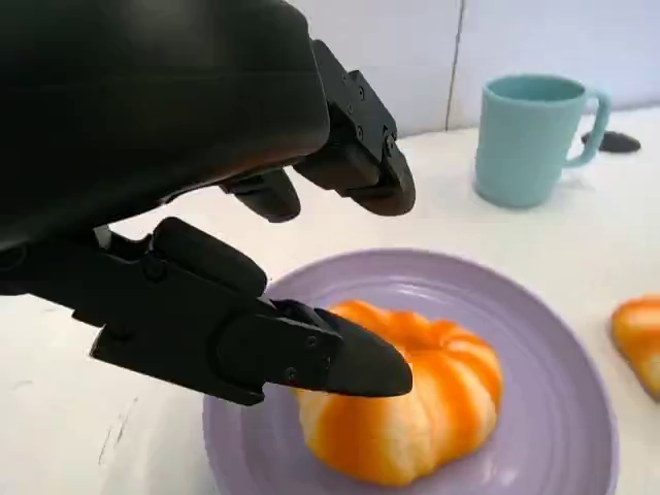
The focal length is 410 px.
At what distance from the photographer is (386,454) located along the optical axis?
17.2 centimetres

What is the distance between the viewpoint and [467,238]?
1.099 ft

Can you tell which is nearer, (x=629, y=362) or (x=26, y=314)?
(x=629, y=362)

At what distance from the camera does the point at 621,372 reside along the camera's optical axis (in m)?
0.232

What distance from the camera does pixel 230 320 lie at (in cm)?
9.1

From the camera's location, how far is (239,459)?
19.3 centimetres

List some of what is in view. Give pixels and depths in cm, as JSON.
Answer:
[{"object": "bread", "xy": [413, 414], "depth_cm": 17.4}, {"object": "plate", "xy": [557, 341], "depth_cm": 22.9}, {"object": "mug", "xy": [531, 139], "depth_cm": 31.4}]

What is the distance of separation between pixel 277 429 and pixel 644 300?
22.4 cm

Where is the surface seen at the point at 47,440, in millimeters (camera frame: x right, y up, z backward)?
(-159, -107, -222)

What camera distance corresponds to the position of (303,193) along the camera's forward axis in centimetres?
40.3

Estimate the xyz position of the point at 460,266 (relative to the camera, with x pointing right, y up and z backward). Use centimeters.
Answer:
(8.3, -1.2, -27.1)

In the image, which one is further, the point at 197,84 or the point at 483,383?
the point at 483,383

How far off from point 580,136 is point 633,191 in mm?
110

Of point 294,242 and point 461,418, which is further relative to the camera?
point 294,242

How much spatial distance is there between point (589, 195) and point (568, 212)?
0.129 ft

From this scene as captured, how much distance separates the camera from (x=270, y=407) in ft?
0.733

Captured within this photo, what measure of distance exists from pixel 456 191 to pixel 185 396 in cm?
29.1

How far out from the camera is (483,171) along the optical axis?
36.2cm
